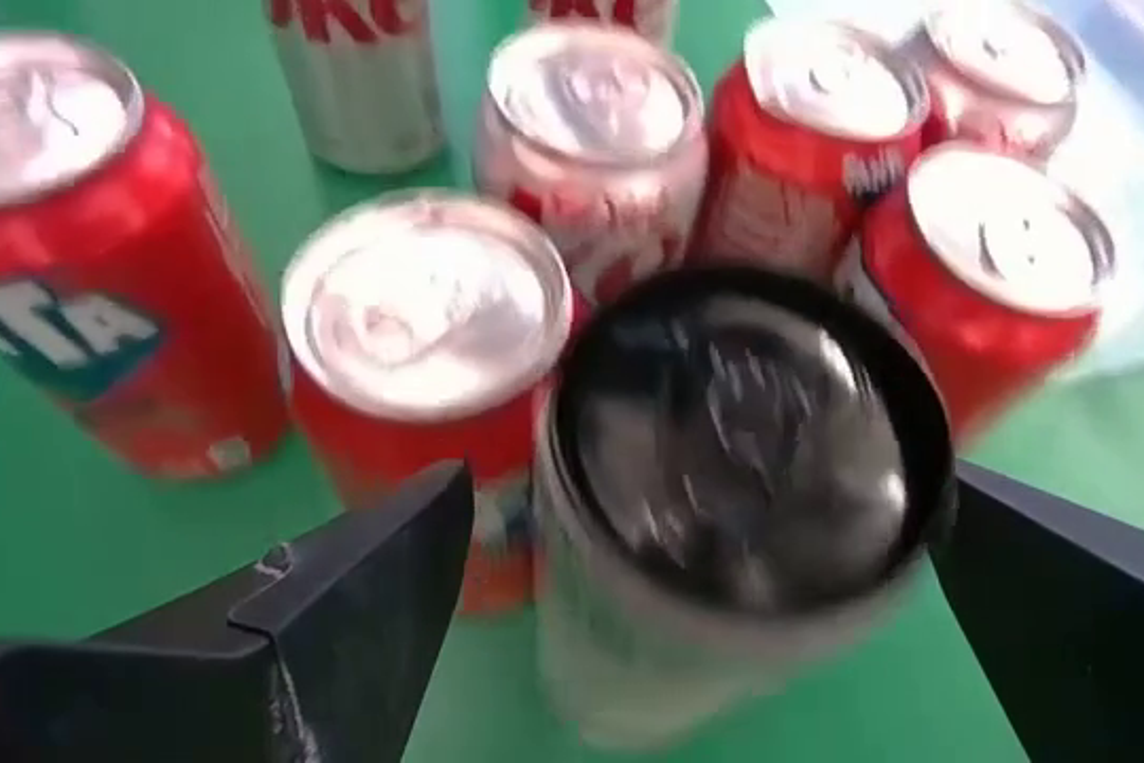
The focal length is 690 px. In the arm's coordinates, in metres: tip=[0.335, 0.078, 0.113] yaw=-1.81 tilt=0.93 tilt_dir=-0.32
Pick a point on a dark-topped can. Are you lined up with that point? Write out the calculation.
Dark-topped can: pixel (725, 454)
Where the gripper would land if it went straight down: (715, 497)
Offset right in the image ≈ -0.002 m
Offset up in the image ≈ 0.000 m
Image right, in the arm's axes = (cos(yaw), sin(yaw)) = (cos(-1.81), sin(-1.81)) = (-0.237, -0.972)
Image up, in the arm's axes = (-sin(yaw), cos(yaw)) = (0.972, -0.237)
Move = offset right × image right + offset up × image up = -0.002 × (-0.237, -0.972) + 0.000 × (0.972, -0.237) = (0.000, 0.002) m
Target = tip + move = (0.335, 0.078) + (0.000, 0.002) = (0.335, 0.080) m
Distance to move = √(0.000² + 0.002²) = 0.002 m
Lined up (within 0.02 m)? 0.002 < 0.02, so yes
